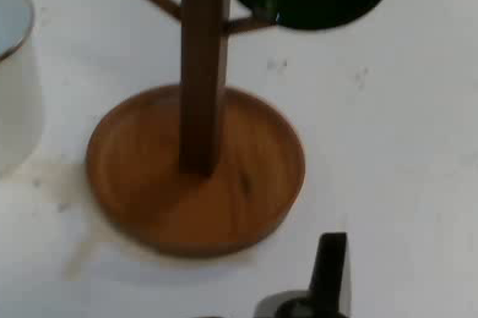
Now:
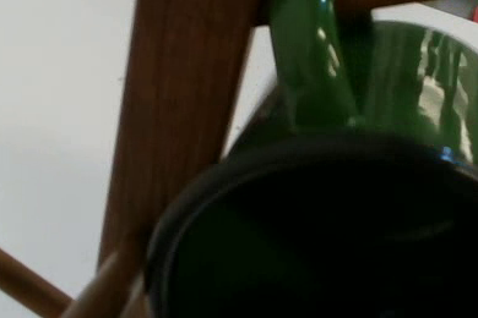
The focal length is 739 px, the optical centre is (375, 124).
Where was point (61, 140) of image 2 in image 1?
out of view
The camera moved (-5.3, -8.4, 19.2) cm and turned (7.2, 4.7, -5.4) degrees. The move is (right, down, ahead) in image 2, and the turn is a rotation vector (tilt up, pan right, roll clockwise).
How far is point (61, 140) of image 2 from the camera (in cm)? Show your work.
Match in image 1: out of view, so can't triangulate
Estimated depth ≈ 48.2 cm
